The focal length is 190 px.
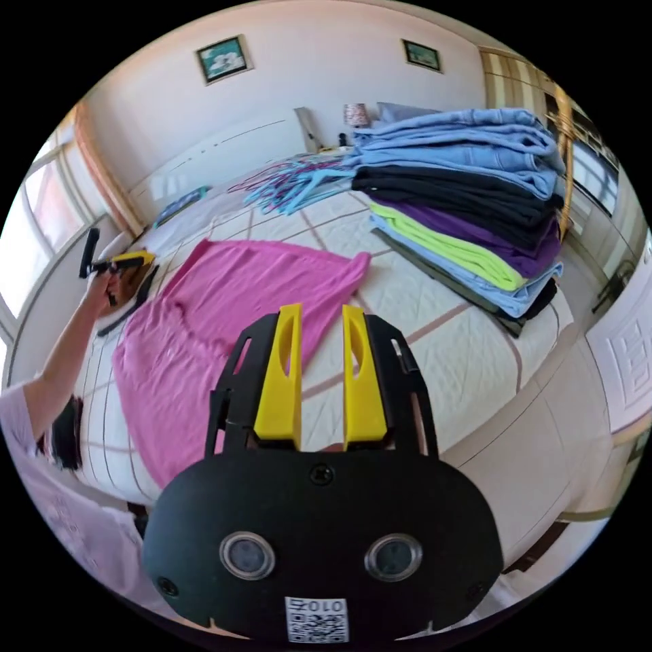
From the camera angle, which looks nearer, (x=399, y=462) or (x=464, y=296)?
(x=399, y=462)

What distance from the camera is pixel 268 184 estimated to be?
2.029 feet

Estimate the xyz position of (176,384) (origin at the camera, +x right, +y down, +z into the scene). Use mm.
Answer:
(-250, 87, 254)

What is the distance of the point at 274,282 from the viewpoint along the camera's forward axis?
0.356 m

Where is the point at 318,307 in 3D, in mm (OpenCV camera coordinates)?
(-12, -39, 284)

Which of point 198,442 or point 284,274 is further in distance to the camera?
point 284,274

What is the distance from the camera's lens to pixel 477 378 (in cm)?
19.6

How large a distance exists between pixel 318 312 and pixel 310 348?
5.7cm

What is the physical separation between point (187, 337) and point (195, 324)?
0.040 meters

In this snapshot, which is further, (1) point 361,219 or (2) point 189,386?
(1) point 361,219

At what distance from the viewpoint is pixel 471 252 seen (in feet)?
0.684

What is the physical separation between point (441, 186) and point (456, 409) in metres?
0.288

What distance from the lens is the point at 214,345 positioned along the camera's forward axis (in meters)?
0.275

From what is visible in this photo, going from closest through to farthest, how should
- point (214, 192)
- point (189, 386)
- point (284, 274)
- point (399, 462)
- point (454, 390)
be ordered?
1. point (399, 462)
2. point (454, 390)
3. point (189, 386)
4. point (284, 274)
5. point (214, 192)

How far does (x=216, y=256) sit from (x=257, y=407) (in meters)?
0.560

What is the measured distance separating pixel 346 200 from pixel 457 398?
1.931 feet

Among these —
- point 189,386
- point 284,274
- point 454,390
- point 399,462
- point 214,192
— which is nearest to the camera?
point 399,462

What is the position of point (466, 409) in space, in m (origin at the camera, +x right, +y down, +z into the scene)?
(0.171, 0.093, 0.182)

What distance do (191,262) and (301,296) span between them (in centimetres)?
42.4

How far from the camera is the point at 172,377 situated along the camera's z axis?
263mm

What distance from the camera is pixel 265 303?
0.331m

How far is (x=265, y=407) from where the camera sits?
67mm

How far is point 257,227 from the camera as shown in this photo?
52.4 cm
